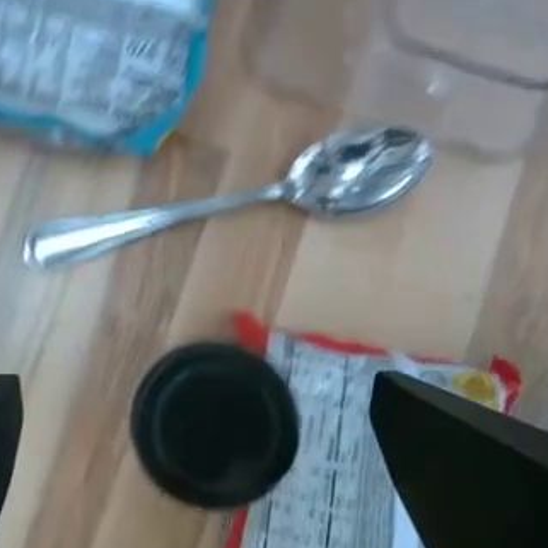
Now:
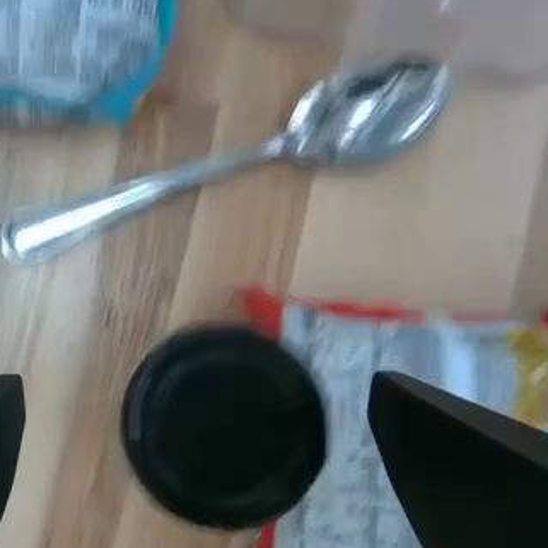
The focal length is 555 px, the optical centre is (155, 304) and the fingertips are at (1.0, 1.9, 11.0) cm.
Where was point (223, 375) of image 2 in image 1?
[217, 386]
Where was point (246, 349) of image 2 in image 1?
[239, 364]
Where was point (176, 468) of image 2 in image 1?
[175, 462]
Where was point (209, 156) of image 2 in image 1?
[216, 194]
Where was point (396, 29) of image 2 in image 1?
[392, 103]
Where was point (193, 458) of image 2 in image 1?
[186, 451]
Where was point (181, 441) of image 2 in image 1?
[178, 436]
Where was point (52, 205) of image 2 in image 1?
[72, 222]
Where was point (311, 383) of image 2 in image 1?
[290, 400]
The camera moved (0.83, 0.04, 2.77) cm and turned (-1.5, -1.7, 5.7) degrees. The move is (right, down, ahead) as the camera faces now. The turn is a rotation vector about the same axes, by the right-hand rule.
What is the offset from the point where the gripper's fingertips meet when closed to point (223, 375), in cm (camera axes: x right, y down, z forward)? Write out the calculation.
In image 1: (217, 386)
Lens distortion: small
With the camera's turn undone = (217, 386) rotated by (1.5, 1.7, -5.7) degrees = (241, 364)
Shift in x = 241 - 223 = 18 px
Pixels from centre = 241 - 155 = 86 px
Depth = (focal length × move right - pixels from centre × move ahead) / shift = (555 × 0.83 - 86 × 2.77) / 18 = (460.65 - 238.22) / 18 = 222.43 / 18 = 12.4 cm
Right of the camera = (x - centre x) × depth / focal length = (223 - 155) × 12.4 / 555 = 1.5 cm
Down from the camera = (y - centre y) × depth / focal length = (375 - 304) × 12.4 / 555 = 1.6 cm
Offset = (right, down, depth) - fingertips = (1.5, 1.6, 12.4) - (1.0, 1.9, 11.0) = (0.5, -0.3, 1.4) cm
Between the fingers? maybe
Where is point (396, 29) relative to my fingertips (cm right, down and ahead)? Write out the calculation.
In image 1: (392, 103)
Lens distortion: small
With the camera's turn undone = (392, 103) rotated by (1.5, 1.7, -5.7) degrees = (392, 60)
Shift in y = 60 - 29 = 31 px
Pixels from centre = 60 - 304 = -244 px
Depth = (focal length × move down - pixels from centre × move ahead) / shift = (555 × 0.04 - (-244) × 2.77) / 31 = (22.2 - (-675.88)) / 31 = 698.08 / 31 = 22.5 cm
Right of the camera ≈ 9.9 cm
Down from the camera ≈ -11.3 cm
Offset = (right, down, depth) - fingertips = (9.9, -11.3, 22.5) - (1.0, 1.9, 11.0) = (8.9, -13.2, 11.5) cm
Between the fingers? no
